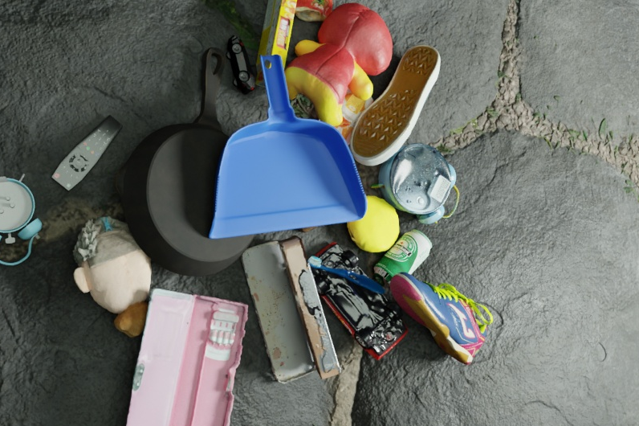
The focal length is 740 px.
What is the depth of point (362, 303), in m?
1.142
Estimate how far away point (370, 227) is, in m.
1.179
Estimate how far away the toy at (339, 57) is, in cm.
116.6
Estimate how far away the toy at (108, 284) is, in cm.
104.0
